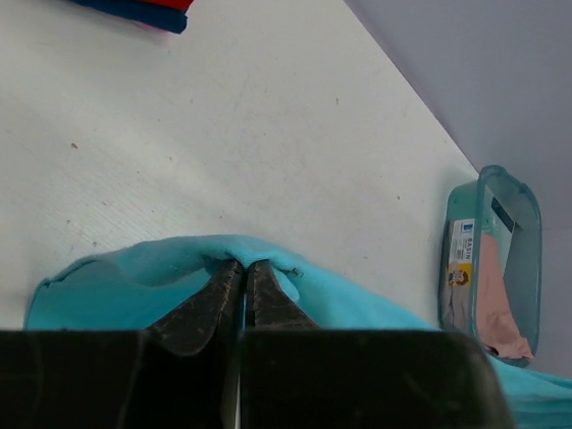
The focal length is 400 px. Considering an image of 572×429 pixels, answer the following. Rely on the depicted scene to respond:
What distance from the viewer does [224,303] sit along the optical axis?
0.317 ft

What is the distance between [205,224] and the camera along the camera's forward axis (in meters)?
0.49

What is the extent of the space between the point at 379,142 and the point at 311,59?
7.28 inches

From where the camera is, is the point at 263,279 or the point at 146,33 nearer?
the point at 263,279

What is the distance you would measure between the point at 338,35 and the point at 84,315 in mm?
572

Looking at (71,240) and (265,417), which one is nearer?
(265,417)

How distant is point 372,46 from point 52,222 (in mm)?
593

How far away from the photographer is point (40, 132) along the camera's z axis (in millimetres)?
388

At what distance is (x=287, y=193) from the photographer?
570mm

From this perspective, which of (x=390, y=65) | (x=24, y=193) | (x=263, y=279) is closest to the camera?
(x=263, y=279)

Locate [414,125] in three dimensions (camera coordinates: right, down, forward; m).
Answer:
(0.241, -0.167, 0.769)

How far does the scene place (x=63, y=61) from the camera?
0.41m

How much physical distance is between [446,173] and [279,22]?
17.63 inches

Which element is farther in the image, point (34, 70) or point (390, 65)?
point (390, 65)

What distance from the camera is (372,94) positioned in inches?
27.69

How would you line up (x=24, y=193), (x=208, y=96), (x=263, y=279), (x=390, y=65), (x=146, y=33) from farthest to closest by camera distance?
(x=390, y=65)
(x=208, y=96)
(x=146, y=33)
(x=24, y=193)
(x=263, y=279)

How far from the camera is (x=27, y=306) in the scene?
0.36 metres

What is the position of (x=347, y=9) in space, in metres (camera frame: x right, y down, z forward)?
(0.103, -0.348, 0.689)

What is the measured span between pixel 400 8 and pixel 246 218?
17.74 inches

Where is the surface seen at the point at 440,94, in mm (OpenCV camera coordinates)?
(295, -230, 784)

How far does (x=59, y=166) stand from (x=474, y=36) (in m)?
0.65

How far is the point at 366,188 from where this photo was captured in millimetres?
670

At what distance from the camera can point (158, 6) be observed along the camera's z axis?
1.364 ft
